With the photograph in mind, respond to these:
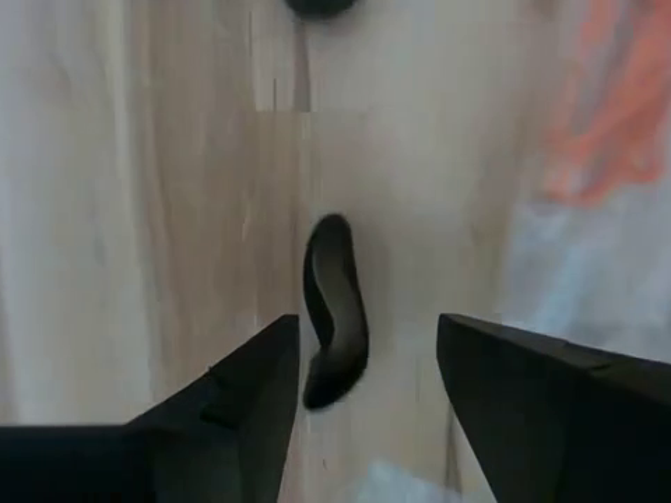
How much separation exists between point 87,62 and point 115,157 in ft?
0.09

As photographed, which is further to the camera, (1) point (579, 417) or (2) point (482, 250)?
(2) point (482, 250)

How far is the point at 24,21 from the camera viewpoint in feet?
0.43

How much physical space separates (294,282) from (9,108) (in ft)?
0.34

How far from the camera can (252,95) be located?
0.13m

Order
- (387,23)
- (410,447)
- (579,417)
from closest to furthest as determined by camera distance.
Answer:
1. (579,417)
2. (387,23)
3. (410,447)

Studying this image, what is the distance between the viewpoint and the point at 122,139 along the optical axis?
0.447 ft

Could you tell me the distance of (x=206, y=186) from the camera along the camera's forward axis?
0.14 meters

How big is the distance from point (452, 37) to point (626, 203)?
2.87 inches

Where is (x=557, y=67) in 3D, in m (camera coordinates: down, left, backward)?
(-0.054, -0.064, -0.132)

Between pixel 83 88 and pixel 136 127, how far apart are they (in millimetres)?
20

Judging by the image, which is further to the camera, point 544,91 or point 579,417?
point 544,91

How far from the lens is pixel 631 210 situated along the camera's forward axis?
13.9 cm

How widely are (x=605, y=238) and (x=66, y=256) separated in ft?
0.56

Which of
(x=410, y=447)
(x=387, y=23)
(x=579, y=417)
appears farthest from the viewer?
(x=410, y=447)

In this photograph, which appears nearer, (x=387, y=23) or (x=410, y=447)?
(x=387, y=23)

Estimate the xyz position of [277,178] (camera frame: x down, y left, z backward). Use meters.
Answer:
(-0.022, 0.018, -0.138)

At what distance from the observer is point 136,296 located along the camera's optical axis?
0.14 metres

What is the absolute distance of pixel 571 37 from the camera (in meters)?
0.13

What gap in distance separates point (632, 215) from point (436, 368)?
0.08m

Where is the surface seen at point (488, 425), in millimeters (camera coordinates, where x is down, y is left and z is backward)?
(32, -28, -82)

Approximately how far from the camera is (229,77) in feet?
0.44

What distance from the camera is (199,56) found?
0.13 metres
